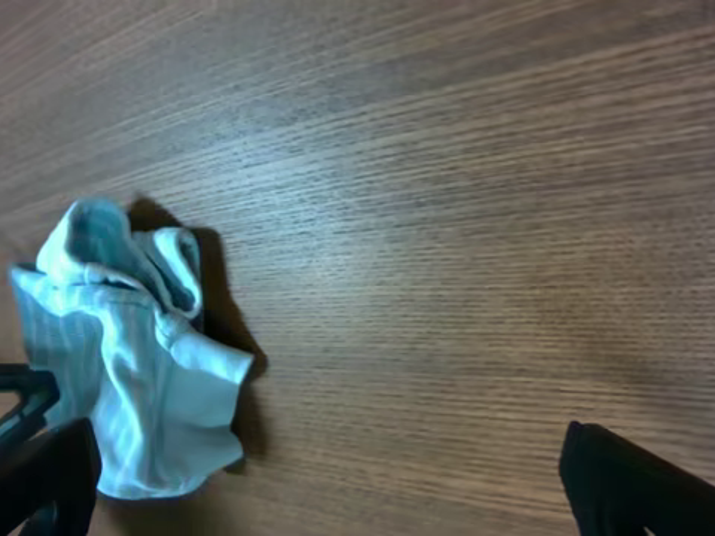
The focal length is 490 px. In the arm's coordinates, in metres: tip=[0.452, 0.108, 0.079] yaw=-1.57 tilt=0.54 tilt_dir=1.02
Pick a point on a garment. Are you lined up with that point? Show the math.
Garment: pixel (109, 297)
Going straight down, the gripper lands at: (455, 330)
Offset right in the image ≈ -0.147 m
Offset up in the image ≈ 0.001 m
Image right, in the arm's axes = (cos(yaw), sin(yaw)) = (cos(-1.57), sin(-1.57)) = (0.001, -1.000)
Image up, in the arm's axes = (-sin(yaw), cos(yaw)) = (1.000, 0.001)
Move = offset right * image right + offset up * image up = -0.147 * (0.001, -1.000) + 0.001 * (1.000, 0.001) = (0.001, 0.147) m
New position = tip + move = (0.452, 0.108) + (0.001, 0.147) = (0.453, 0.255) m
Distance to move = sqrt(0.001^2 + 0.147^2) = 0.147 m
Lined up (within 0.02 m)? 0.147 >= 0.02, so no
